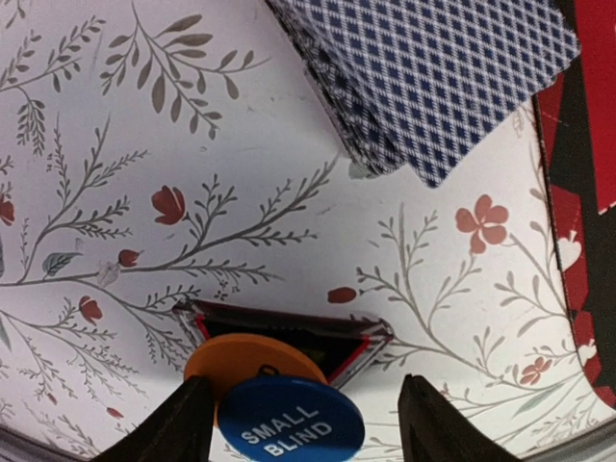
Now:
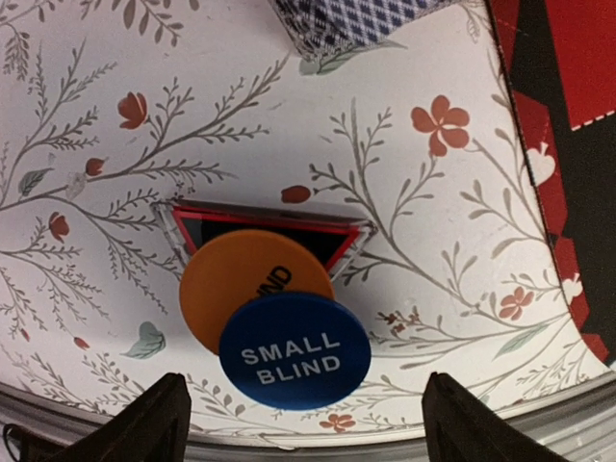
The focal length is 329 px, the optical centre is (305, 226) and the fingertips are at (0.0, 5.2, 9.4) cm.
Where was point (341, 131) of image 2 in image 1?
[388, 235]
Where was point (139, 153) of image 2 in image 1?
[178, 250]
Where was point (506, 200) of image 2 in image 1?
[535, 286]
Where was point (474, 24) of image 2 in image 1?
[519, 117]
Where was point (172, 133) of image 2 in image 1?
[214, 233]
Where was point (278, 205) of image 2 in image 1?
[323, 307]
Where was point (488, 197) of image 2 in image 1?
[519, 285]
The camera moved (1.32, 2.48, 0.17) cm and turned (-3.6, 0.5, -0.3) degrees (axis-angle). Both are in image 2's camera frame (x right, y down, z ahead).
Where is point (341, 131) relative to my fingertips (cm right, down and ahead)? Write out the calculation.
Same point in image 1: (388, 235)
Lens distortion: small
Without the rotation = (388, 235) rotated by (3.6, -0.5, 0.3) degrees = (385, 215)
Disparity in y = 215 - 131 = 84 px
Pixels from centre = 215 - 226 = -11 px
Depth = (focal length * move down - pixels from centre * move ahead) / disparity = (329 * 2.48 - (-11) * 0.17) / 84 = (815.92 - (-1.87)) / 84 = 817.79 / 84 = 9.7 cm
Right of the camera = (x - centre x) * depth / focal length = (341 - 305) * 9.7 / 329 = 1.1 cm
Down from the camera = (y - centre y) * depth / focal length = (131 - 226) * 9.7 / 329 = -2.8 cm
From the fingertips = (right, down, depth) - fingertips = (1.1, -2.8, 9.7) - (0.0, 5.2, 9.4) = (1.1, -8.0, 0.3) cm
Would closing now pinch that exact spot? no
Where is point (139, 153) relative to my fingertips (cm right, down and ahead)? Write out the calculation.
Same point in image 1: (178, 250)
Lens distortion: too large to triangulate
Depth by eye: about 9.6 cm
Right of the camera: about -5.4 cm
Down from the camera: about -2.4 cm
From the fingertips = (right, down, depth) - fingertips = (-5.4, -2.4, 9.6) - (0.0, 5.2, 9.4) = (-5.4, -7.6, 0.2) cm
Would closing now pinch that exact spot? no
